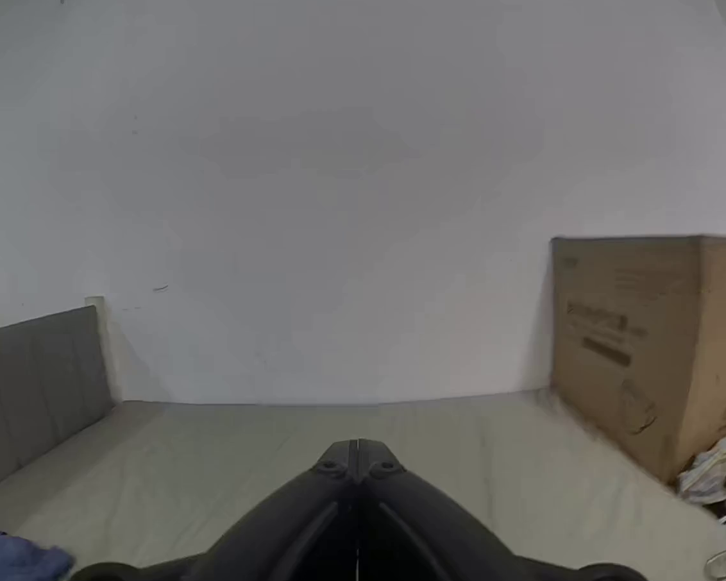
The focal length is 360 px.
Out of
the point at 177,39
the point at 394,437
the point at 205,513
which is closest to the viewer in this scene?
the point at 205,513

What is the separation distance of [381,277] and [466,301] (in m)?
0.27

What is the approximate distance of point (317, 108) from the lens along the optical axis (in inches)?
39.56

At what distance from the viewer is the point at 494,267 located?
1.06 metres

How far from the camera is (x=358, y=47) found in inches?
38.59

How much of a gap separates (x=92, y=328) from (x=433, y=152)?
4.063 feet

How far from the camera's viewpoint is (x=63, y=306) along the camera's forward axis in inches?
42.59

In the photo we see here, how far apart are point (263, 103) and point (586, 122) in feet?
3.45

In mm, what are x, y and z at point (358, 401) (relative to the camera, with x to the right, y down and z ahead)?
(-12, 344, 1101)

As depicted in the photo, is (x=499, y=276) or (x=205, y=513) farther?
(x=499, y=276)

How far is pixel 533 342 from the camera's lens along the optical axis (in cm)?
108.3

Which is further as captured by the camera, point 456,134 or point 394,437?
point 456,134

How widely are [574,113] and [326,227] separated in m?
0.90

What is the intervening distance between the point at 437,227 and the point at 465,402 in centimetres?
53.2

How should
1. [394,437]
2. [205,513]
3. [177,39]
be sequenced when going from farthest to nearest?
[177,39], [394,437], [205,513]

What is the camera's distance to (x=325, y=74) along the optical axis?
992mm

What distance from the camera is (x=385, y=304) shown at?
42.13 inches

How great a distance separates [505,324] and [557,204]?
41.6 centimetres

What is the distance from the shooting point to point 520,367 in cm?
109.0

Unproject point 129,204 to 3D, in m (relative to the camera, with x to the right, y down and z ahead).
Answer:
(-0.784, -0.292, 1.041)

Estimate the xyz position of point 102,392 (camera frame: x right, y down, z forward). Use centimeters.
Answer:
(-88.4, 34.7, 100.4)

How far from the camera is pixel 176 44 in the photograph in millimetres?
976

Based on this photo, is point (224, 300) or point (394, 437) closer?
point (394, 437)
